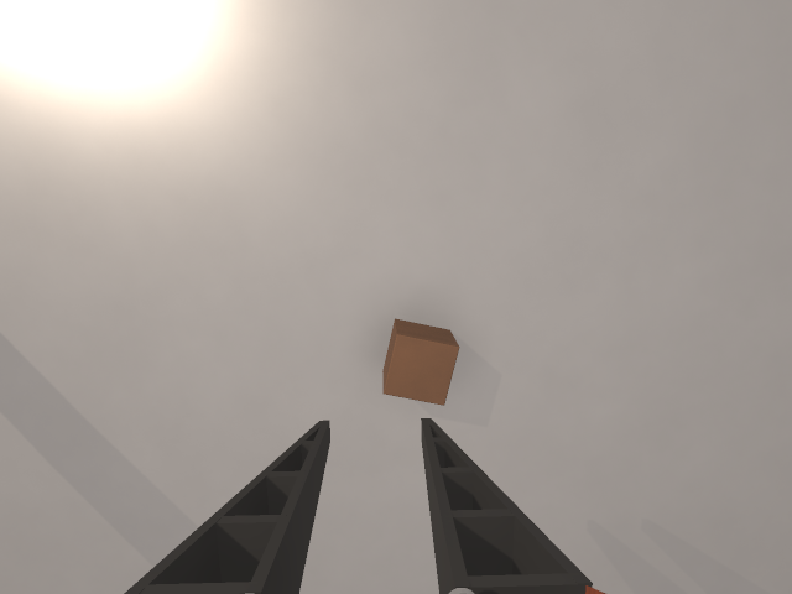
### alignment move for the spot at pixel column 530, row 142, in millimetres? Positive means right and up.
106, 129

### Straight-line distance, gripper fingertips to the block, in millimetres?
149

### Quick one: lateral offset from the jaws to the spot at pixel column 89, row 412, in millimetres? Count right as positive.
-229

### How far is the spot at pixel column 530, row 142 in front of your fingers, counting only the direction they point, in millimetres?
186

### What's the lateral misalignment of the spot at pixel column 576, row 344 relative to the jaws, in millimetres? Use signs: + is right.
152

